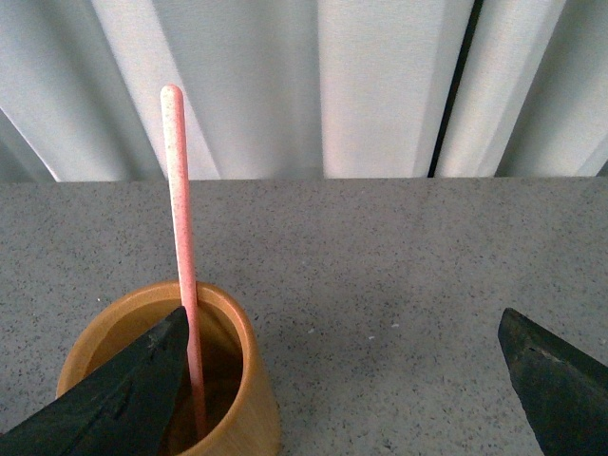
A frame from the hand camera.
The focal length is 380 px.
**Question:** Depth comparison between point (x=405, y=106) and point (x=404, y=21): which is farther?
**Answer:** point (x=405, y=106)

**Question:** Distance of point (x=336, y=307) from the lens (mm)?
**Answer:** 319 mm

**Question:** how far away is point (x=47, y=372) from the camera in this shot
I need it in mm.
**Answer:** 292 mm

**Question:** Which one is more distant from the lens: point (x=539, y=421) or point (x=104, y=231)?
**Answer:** point (x=104, y=231)

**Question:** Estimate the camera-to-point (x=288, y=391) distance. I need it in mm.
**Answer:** 274 mm

